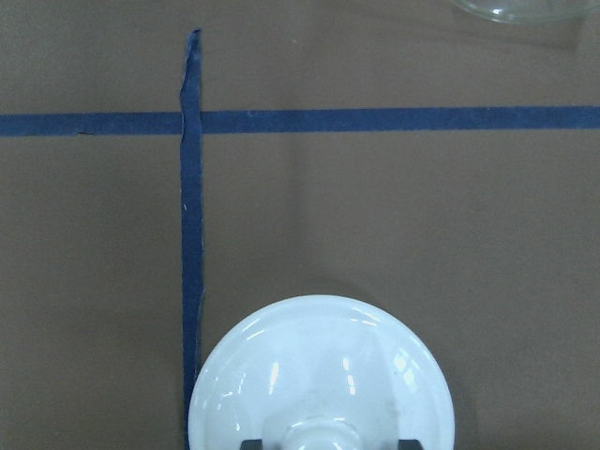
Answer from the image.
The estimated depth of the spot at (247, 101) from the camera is 18.7 centimeters.
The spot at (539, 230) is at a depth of 18.5 centimeters.
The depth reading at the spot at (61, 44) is 18.8 centimeters.
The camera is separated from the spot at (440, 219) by 18.6 centimeters.
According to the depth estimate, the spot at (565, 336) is 18.6 centimeters from the camera.
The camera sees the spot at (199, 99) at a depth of 18.7 centimeters.
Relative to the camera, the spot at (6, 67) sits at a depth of 18.9 centimeters.
